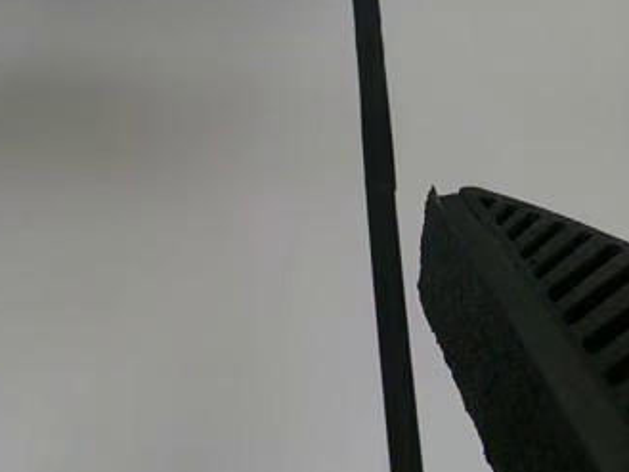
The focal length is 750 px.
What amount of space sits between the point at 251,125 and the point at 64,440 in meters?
0.221

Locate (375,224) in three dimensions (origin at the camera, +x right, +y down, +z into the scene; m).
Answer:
(0.037, -0.008, 0.474)

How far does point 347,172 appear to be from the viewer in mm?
483

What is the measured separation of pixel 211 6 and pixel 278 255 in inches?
7.32

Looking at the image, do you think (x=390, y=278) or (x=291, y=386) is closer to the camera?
(x=291, y=386)

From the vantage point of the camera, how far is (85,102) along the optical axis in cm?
47.2

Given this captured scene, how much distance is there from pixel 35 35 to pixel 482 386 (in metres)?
0.465

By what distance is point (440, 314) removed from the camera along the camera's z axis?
111mm

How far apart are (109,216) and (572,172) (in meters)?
0.298

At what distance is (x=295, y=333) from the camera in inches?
17.49

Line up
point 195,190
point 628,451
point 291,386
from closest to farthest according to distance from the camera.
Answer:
point 628,451 < point 291,386 < point 195,190

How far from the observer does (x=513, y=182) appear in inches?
19.63

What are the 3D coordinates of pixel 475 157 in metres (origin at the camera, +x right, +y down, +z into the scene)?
(0.103, -0.052, 0.500)

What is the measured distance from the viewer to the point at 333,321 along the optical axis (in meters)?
0.450

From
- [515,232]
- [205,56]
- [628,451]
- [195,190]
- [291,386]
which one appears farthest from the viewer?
[205,56]

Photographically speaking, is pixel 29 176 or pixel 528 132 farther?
pixel 528 132

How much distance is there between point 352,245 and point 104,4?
238 millimetres

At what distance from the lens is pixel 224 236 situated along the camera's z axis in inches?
18.00

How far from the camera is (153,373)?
42.4 cm

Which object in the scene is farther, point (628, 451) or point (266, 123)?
point (266, 123)

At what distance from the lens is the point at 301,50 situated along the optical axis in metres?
0.508

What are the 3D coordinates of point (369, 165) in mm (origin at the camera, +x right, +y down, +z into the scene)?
(34, -46, 487)

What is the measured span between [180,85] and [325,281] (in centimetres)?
16.1
